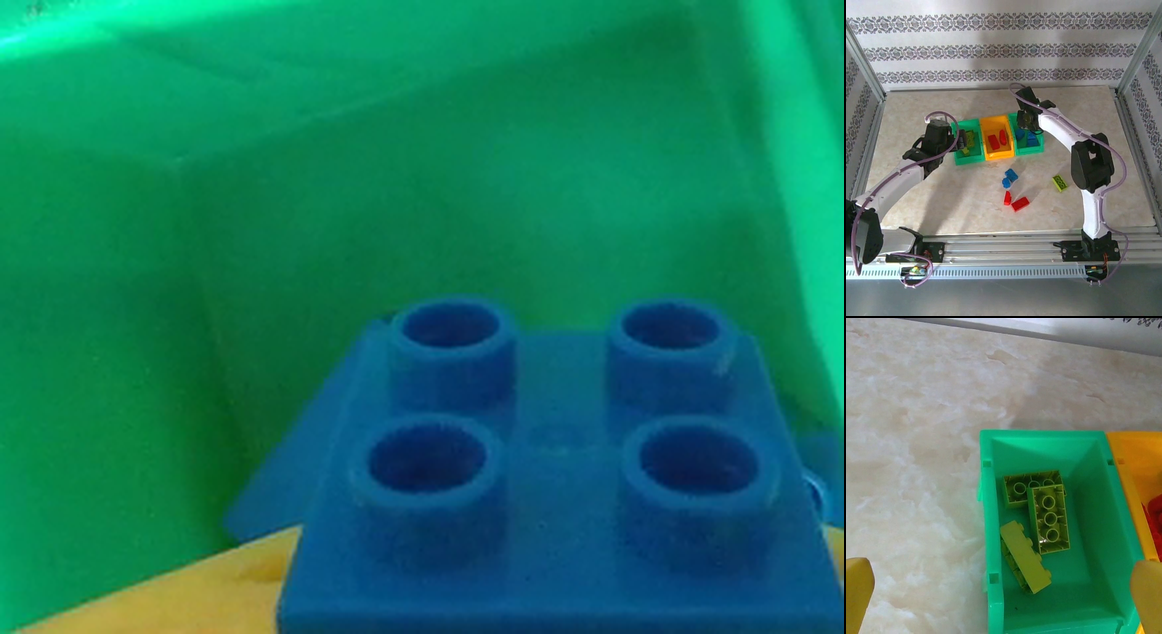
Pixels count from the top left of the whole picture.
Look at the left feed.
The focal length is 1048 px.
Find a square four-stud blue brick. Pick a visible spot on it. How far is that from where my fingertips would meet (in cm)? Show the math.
Where the fingertips would meet: at (544, 571), depth: about 9.3 cm
Square four-stud blue brick: at (564, 513), depth: about 6.5 cm
Ahead = object depth - fingertip depth = 6.5 - 9.3 = -2.8 cm
Right of the fingertips: about 0.1 cm
Down from the fingertips: about -1.4 cm
Straight-line distance = sqrt(ahead^2 + right^2 + down^2) = sqrt((-2.8)^2 + 0.1^2 + (-1.4)^2) = 3.1 cm
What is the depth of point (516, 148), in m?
0.19
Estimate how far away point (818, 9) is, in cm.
10.9
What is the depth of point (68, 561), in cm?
12.0
